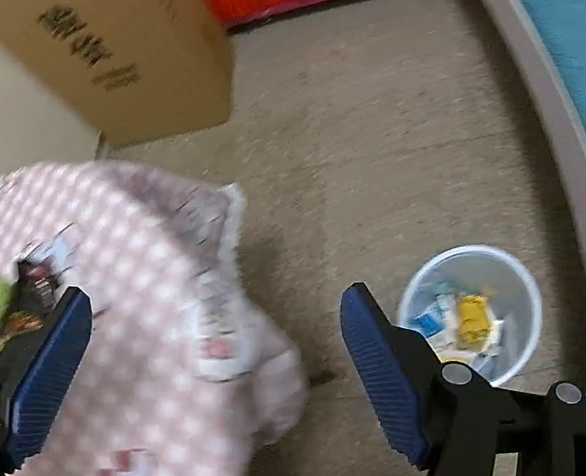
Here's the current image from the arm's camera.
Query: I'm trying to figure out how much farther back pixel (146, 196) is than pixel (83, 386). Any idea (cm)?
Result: 16.0 cm
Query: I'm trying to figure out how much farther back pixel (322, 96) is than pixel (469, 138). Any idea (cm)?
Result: 17.6 cm
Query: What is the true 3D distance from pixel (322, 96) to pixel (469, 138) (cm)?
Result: 45.1 cm
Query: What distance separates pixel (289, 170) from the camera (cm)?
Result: 115.2 cm
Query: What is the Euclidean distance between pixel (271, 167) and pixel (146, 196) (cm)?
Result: 73.9 cm
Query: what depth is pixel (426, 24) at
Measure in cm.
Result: 118.7 cm
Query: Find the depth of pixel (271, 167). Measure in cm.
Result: 117.2 cm
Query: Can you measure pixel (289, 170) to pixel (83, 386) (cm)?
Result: 92.3 cm
